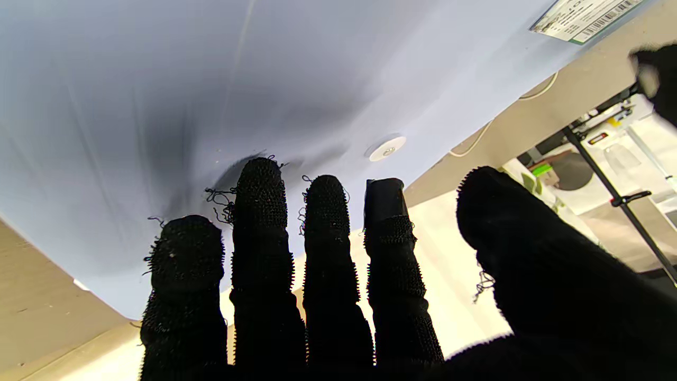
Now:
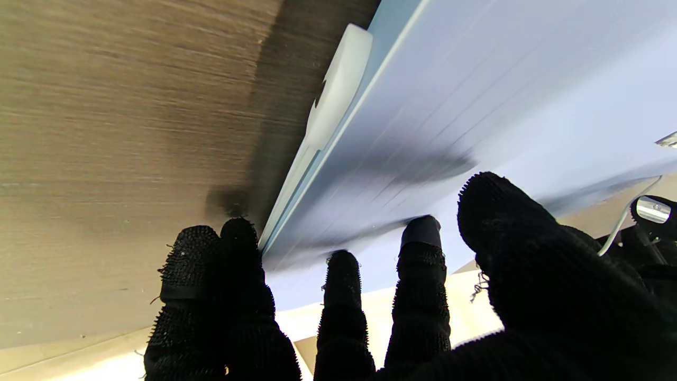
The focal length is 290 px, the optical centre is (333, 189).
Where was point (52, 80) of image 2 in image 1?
out of view
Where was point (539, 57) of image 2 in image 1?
out of view
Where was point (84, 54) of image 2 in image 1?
out of view
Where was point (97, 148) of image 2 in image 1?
out of view
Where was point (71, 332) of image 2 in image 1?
[2, 365]
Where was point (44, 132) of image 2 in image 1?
out of view
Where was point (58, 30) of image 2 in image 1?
out of view
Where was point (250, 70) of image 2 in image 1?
out of view
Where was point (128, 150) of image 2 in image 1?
out of view
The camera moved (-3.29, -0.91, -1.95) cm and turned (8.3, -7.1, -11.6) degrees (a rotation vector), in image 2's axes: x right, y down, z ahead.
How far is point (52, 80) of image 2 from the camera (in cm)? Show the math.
In image 1: out of view, so can't triangulate
Depth by eye ≈ 6.6 cm
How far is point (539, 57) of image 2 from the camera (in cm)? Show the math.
In image 1: out of view, so can't triangulate
Depth by eye ≈ 7.0 cm
